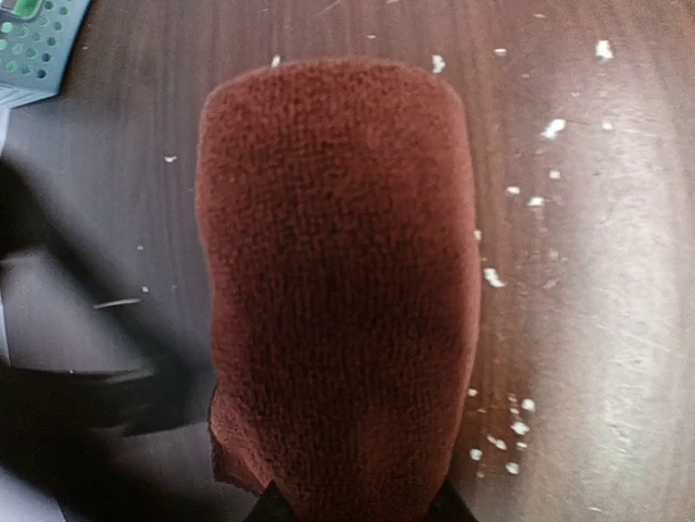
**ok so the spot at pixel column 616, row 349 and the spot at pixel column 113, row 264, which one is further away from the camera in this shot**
the spot at pixel column 113, row 264

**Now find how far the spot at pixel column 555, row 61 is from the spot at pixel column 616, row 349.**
about 3.4 in

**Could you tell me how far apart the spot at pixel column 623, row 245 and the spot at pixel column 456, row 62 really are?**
about 2.9 in

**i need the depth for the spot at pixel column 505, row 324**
about 3.9 in

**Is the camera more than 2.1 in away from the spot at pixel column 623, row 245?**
yes

